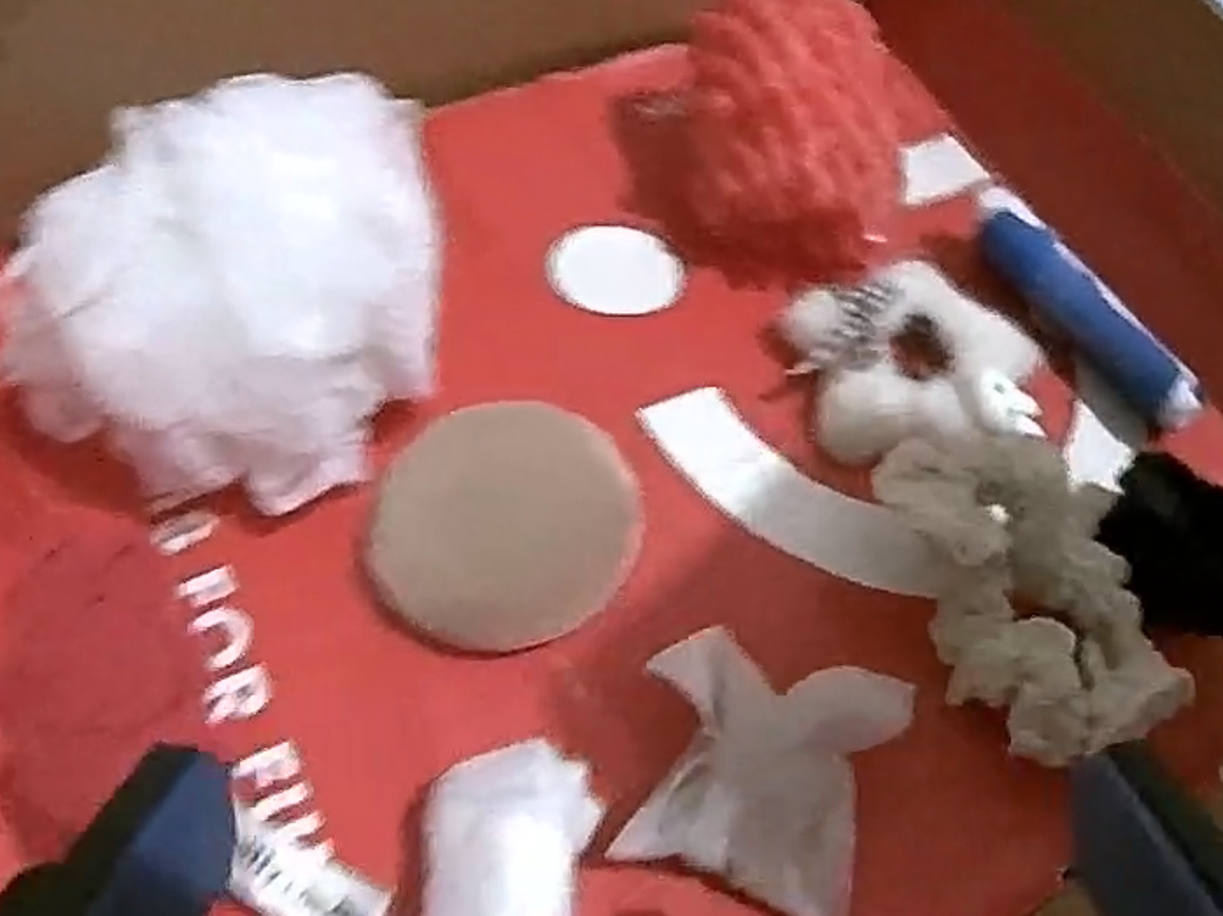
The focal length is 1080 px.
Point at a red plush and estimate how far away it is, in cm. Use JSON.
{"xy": [787, 119], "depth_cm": 24.3}
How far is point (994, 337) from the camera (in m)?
0.248
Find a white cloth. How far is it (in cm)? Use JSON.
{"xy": [516, 815], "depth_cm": 16.9}
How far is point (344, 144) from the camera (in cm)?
20.2
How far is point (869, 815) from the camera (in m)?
0.193
